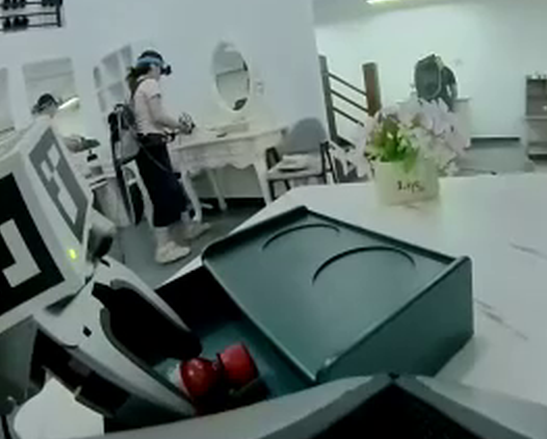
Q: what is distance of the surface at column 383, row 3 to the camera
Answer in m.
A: 4.026 meters
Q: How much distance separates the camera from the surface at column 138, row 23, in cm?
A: 336.3 centimeters
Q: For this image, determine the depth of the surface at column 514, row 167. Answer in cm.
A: 277.3 centimeters
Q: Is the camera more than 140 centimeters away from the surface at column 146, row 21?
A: yes
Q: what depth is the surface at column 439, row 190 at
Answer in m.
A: 0.541 meters
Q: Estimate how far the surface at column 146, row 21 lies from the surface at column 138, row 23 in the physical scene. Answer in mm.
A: 148 millimeters
